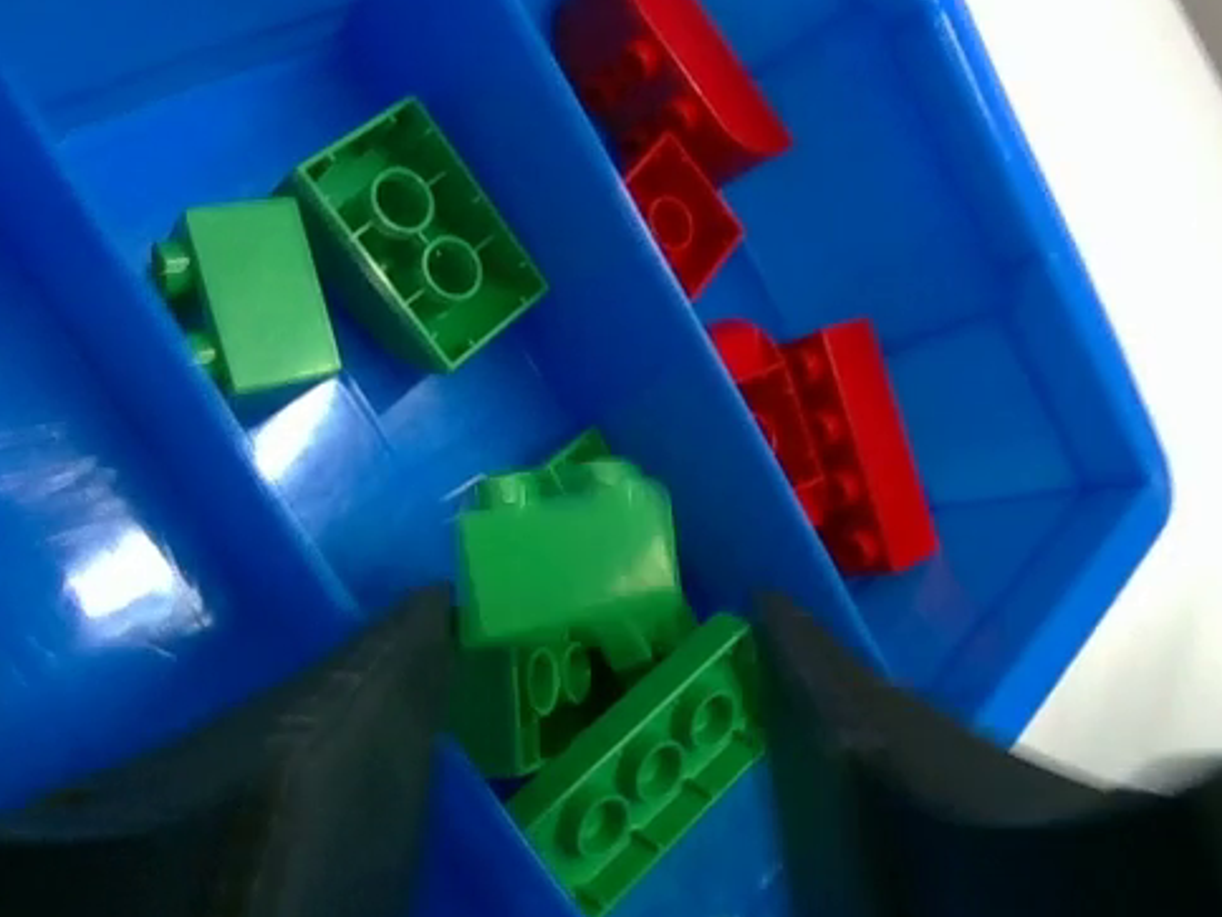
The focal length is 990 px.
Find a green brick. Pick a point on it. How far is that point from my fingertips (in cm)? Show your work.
Where the fingertips would meet: pixel (596, 609), depth ~ 14.9 cm
Green brick: pixel (420, 256), depth ~ 19.4 cm
Forward = object depth - fingertip depth = 19.4 - 14.9 = 4.5 cm
Right of the fingertips ~ -3.7 cm
Down from the fingertips ~ -6.4 cm
Total distance = sqrt(forward**2 + right**2 + down**2) = sqrt(4.5**2 + (-3.7)**2 + (-6.4)**2) = 8.7 cm
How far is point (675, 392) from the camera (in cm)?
20.3
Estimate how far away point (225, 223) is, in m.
0.163
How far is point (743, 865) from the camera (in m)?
0.182
